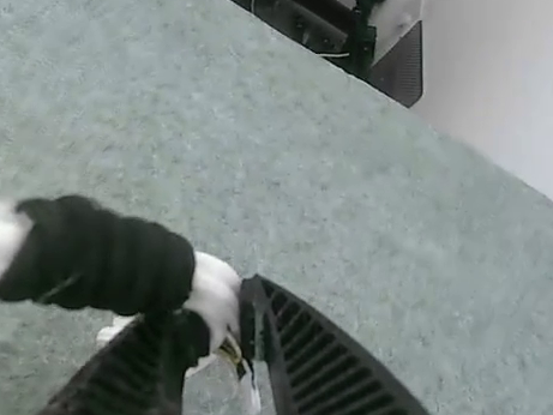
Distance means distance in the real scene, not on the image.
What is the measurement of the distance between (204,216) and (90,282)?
228 millimetres

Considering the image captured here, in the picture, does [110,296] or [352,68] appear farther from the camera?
[352,68]

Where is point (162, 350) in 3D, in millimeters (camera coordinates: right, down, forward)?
(-22, 27, 103)

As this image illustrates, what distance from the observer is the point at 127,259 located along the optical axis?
0.104m

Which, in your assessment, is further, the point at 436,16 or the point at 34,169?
the point at 436,16

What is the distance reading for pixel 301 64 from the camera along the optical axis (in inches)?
17.13

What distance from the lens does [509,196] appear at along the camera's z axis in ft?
1.618

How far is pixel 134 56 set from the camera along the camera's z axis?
1.175 ft

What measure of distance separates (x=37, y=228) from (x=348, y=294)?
280 mm

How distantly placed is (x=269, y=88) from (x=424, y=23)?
925 millimetres

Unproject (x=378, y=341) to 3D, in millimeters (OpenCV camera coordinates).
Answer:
(66, 87, 349)

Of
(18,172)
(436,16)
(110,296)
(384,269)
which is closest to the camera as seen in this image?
(110,296)

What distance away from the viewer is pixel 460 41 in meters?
1.042

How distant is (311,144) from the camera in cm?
40.0

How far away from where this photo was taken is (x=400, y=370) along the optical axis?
0.347 m

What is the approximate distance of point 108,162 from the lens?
12.37 inches

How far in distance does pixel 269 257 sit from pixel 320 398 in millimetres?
243

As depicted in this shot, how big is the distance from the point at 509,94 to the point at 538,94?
64 millimetres

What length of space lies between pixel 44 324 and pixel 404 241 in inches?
9.92

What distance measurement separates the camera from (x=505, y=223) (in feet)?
1.546

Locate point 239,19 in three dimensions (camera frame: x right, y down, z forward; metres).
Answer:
(-0.029, -0.144, 0.423)

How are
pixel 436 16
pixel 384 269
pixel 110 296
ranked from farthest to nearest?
1. pixel 436 16
2. pixel 384 269
3. pixel 110 296

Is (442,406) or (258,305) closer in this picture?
(258,305)
